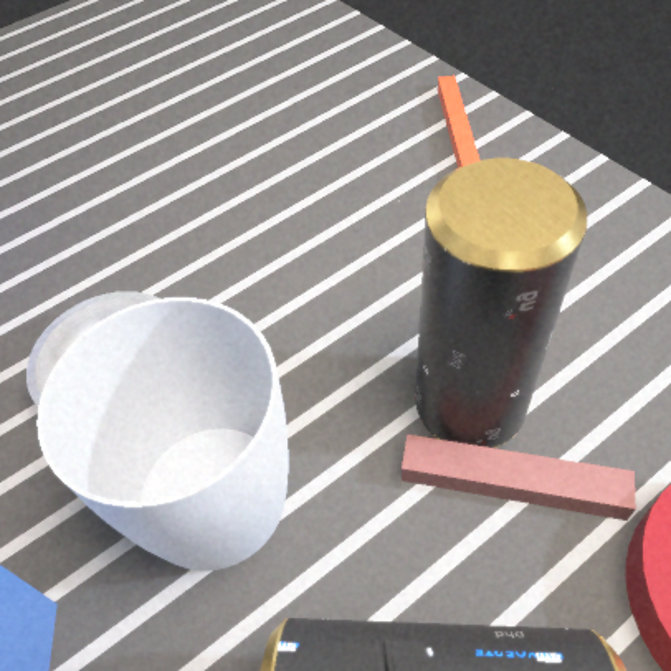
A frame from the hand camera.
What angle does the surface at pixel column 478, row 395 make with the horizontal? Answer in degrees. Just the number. 90
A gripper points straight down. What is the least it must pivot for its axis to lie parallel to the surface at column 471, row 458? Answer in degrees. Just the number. 90
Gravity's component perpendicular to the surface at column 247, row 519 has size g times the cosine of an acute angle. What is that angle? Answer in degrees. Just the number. 85
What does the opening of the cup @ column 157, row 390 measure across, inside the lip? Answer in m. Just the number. 0.082
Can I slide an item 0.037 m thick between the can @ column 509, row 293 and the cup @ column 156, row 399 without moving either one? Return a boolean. true
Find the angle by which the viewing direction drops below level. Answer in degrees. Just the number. 54
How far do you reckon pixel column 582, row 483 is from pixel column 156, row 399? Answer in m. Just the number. 0.190
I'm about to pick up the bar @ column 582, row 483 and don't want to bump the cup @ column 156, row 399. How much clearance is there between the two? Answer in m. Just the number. 0.051
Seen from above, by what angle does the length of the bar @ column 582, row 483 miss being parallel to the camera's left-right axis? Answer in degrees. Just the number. 12
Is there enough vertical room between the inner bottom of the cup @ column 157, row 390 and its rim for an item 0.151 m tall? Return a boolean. false
